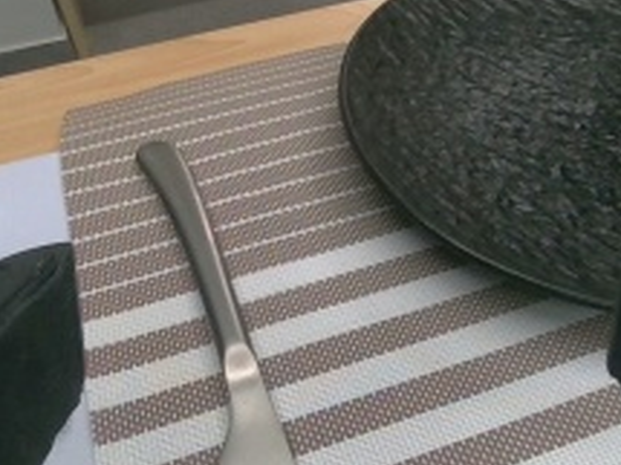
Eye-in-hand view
Query: Between the surface at [232, 443] and the surface at [466, 116], which is nearer the lens?
Result: the surface at [232, 443]
Query: What's the spatial distance between the knife at [235, 388] and the surface at [570, 226]?
Result: 13 cm
Query: distance from camera to the knife at [235, 388]?
Result: 19 cm
